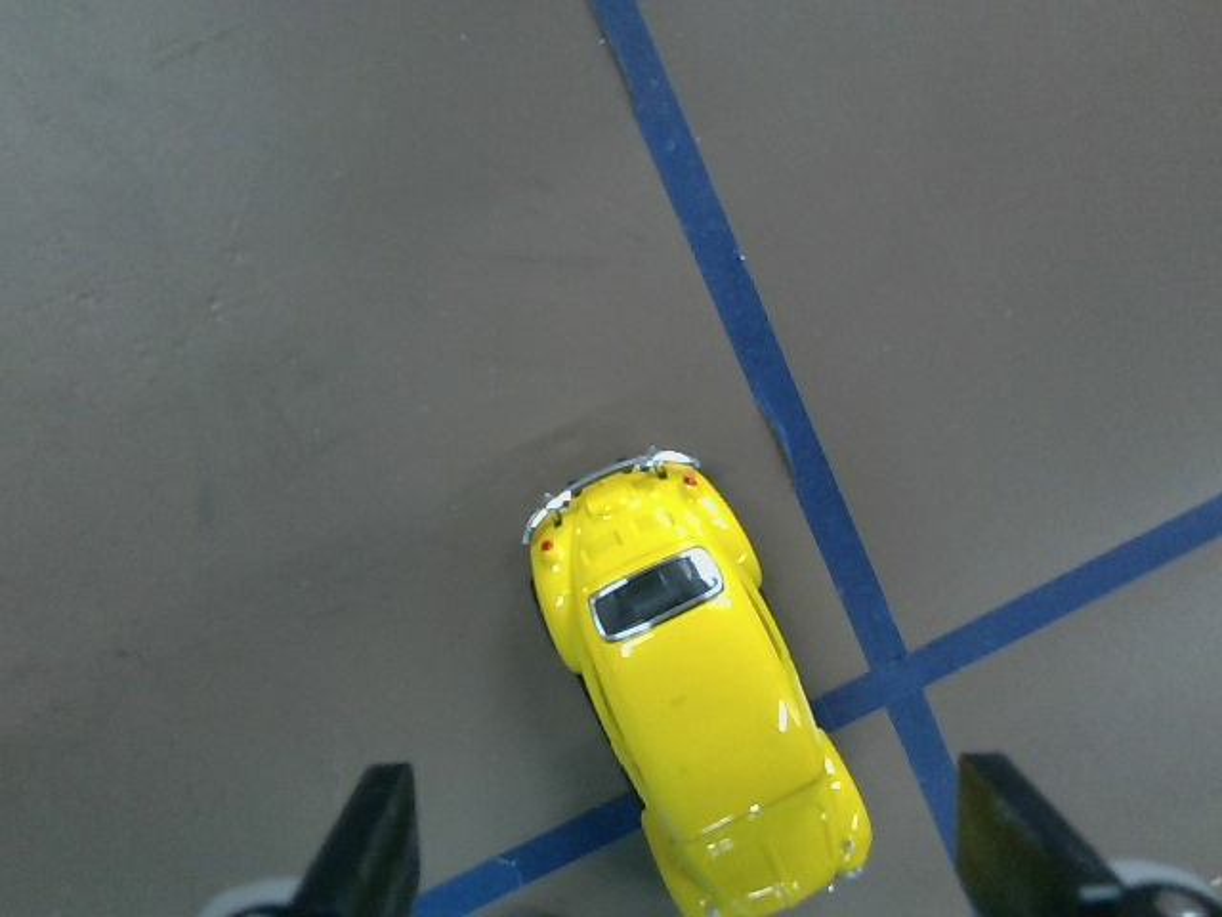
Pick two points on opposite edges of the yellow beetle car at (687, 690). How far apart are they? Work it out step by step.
True size ≈ 4.0 cm
Opposite edges: (603, 729), (786, 646)
Size in pixels = √((786 − 603)² + (729 − 646)²) = 201 px
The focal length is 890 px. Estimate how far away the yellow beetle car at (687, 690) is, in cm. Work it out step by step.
Depth = focal length × true size / size in pixels = 890 × 4.0 / 201 = 17.7 cm
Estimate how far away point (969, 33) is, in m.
0.192
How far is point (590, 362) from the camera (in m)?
0.194
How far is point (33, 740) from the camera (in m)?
0.193
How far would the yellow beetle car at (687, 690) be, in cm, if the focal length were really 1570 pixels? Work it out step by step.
Depth = focal length × true size / size in pixels = 1570 × 4.0 / 201 = 31.2 cm
